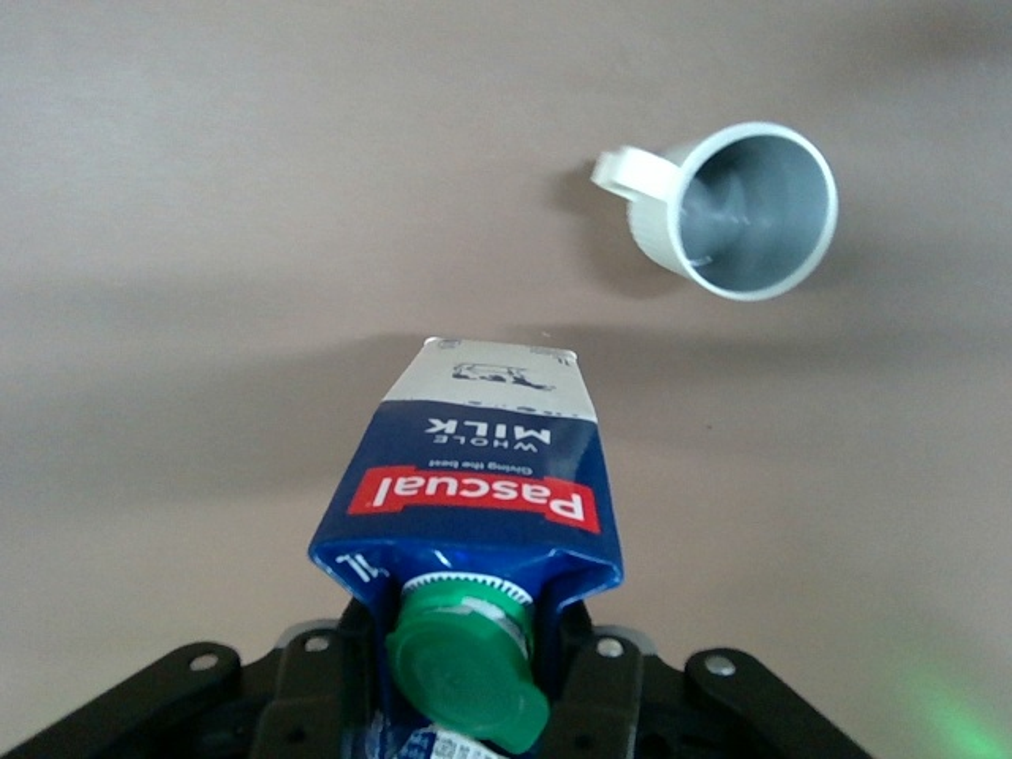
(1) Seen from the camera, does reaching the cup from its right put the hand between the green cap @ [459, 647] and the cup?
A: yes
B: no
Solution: B
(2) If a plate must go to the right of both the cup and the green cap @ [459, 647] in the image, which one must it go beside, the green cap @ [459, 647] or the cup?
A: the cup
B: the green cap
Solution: A
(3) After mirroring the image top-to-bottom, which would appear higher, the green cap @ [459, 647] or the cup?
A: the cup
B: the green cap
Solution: B
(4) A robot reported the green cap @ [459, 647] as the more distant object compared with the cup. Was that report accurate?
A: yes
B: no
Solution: B
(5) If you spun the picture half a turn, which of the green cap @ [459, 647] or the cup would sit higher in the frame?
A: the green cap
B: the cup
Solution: A
